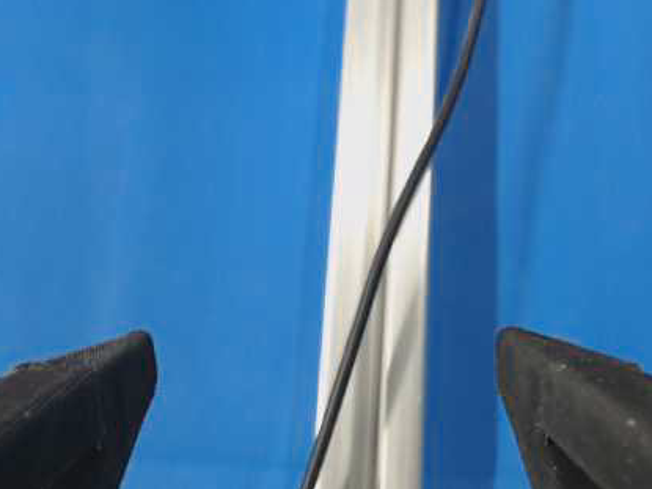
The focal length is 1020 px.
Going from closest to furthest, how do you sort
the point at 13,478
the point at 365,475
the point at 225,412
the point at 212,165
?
the point at 13,478 < the point at 365,475 < the point at 225,412 < the point at 212,165

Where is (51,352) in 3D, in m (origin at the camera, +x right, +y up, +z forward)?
(-0.087, -0.034, 0.322)

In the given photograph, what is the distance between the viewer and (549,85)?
0.353m

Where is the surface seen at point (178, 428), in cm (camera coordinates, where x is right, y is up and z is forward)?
(-4.5, -5.6, 30.8)

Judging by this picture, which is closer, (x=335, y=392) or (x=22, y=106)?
(x=335, y=392)

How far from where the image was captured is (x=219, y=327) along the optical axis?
1.057 feet

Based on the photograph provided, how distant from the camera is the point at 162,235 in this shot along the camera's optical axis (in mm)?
338

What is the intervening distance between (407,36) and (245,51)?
64 millimetres

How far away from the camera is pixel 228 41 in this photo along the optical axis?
366 mm

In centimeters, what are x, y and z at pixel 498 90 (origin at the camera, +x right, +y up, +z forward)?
(5.9, 5.3, 35.4)

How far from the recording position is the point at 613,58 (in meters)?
0.356

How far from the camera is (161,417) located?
31.0 cm

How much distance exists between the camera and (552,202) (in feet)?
1.101

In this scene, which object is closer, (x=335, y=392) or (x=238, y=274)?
(x=335, y=392)

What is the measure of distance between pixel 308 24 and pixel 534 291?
12.5cm

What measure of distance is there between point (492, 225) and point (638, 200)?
0.049 meters

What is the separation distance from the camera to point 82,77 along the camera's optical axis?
1.205 feet

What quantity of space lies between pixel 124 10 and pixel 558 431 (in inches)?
11.46

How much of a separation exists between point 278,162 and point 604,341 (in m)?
0.121

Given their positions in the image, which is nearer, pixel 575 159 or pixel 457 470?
pixel 457 470

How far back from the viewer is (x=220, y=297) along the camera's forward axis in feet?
1.071

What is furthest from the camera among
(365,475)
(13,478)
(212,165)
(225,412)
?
(212,165)

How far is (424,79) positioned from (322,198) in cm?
5.1
